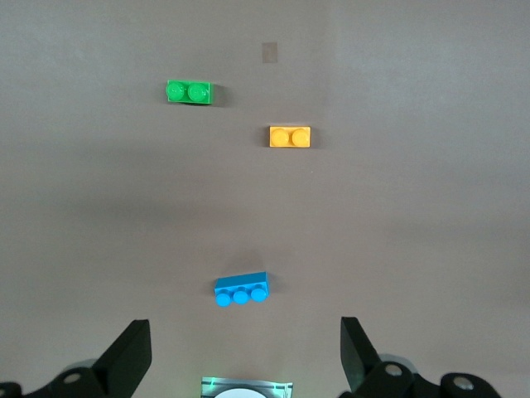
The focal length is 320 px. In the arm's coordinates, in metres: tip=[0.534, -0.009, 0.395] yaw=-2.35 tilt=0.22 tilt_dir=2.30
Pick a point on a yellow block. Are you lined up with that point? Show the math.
Yellow block: pixel (290, 137)
Going straight down, the gripper lands at: (264, 167)
Gap right in the image: about 0.041 m
Gap up in the image: about 0.055 m
Image right, in the arm's axes = (cos(yaw), sin(yaw)) = (cos(-2.35), sin(-2.35)) = (-0.703, -0.711)
Image up, in the arm's axes = (-sin(yaw), cos(yaw)) = (0.711, -0.703)
Move = gap right * image right + gap up * image up = 0.041 * (-0.703, -0.711) + 0.055 * (0.711, -0.703) = (0.010, -0.068) m
New position = tip + move = (0.534, -0.009) + (0.010, -0.068) = (0.544, -0.077) m
Length of the move = sqrt(0.010^2 + (-0.068)^2) = 0.069 m
Lined up (within 0.02 m)? 0.069 >= 0.02, so no
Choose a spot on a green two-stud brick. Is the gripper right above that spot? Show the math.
Green two-stud brick: pixel (189, 91)
Going straight down, the gripper lands at: (264, 167)
Gap right in the image: about -0.106 m
Gap up in the image: about 0.124 m
Image right, in the arm's axes = (cos(yaw), sin(yaw)) = (cos(-2.35), sin(-2.35)) = (-0.703, -0.711)
Image up, in the arm's axes = (-sin(yaw), cos(yaw)) = (0.711, -0.703)
Move = gap right * image right + gap up * image up = -0.106 * (-0.703, -0.711) + 0.124 * (0.711, -0.703) = (0.163, -0.012) m
New position = tip + move = (0.534, -0.009) + (0.163, -0.012) = (0.697, -0.021) m
Length of the move = sqrt(0.163^2 + (-0.012)^2) = 0.163 m
Lined up (within 0.02 m)? 0.163 >= 0.02, so no
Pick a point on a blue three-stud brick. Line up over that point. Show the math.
Blue three-stud brick: pixel (241, 288)
Going straight down, the gripper lands at: (264, 167)
Gap right in the image: about -0.045 m
Gap up in the image: about -0.212 m
Image right, in the arm's axes = (cos(yaw), sin(yaw)) = (cos(-2.35), sin(-2.35)) = (-0.703, -0.711)
Image up, in the arm's axes = (-sin(yaw), cos(yaw)) = (0.711, -0.703)
Move = gap right * image right + gap up * image up = -0.045 * (-0.703, -0.711) + (-0.212) * (0.711, -0.703) = (-0.119, 0.181) m
New position = tip + move = (0.534, -0.009) + (-0.119, 0.181) = (0.415, 0.172) m
Length of the move = sqrt((-0.119)^2 + 0.181^2) = 0.217 m
Lined up before the move (within 0.02 m)? 0.217 >= 0.02, so no
